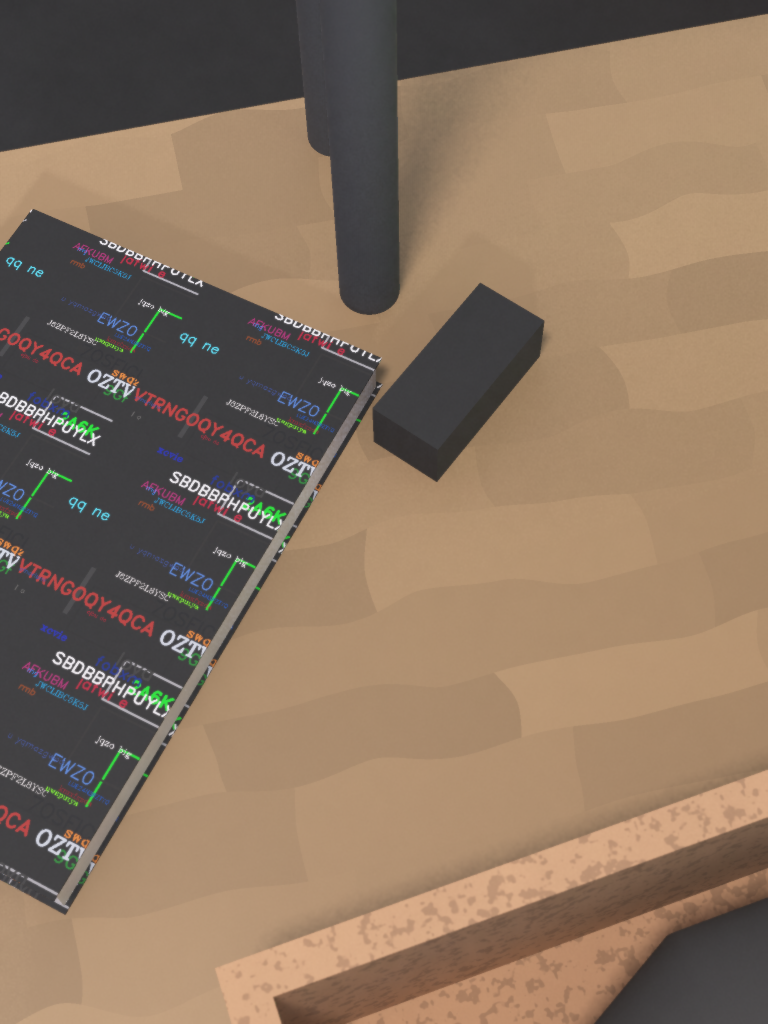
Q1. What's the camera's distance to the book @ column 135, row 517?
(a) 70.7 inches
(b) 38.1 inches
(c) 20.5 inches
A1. c

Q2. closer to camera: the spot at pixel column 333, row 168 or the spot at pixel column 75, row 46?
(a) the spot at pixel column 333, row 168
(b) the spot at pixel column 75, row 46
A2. a

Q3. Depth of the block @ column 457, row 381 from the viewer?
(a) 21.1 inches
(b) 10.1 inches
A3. a

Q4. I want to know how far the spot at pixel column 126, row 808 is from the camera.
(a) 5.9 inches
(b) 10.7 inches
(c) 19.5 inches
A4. c

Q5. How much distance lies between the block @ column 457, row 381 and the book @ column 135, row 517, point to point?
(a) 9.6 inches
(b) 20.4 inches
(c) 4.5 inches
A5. c

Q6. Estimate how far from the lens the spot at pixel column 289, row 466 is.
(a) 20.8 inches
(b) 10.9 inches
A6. a

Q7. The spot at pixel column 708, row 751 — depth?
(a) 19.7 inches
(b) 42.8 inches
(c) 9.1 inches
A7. a

